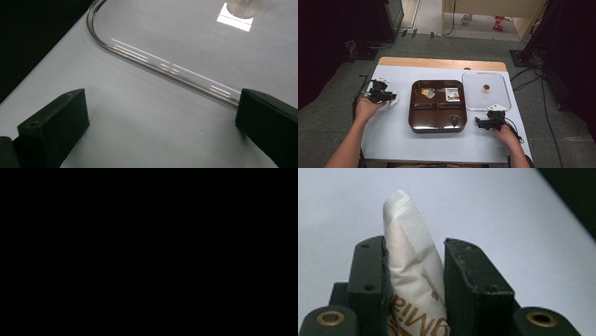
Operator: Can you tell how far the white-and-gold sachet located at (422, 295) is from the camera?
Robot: approximately 9.1 cm
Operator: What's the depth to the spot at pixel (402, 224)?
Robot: approximately 9.5 cm
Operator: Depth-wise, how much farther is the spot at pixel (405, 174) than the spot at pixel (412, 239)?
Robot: approximately 5.8 cm
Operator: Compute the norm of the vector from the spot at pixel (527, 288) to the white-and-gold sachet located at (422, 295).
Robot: approximately 7.3 cm
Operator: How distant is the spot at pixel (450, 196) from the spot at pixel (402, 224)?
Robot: approximately 6.5 cm
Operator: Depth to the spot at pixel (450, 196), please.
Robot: approximately 15.6 cm
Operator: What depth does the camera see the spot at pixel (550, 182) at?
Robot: approximately 16.7 cm
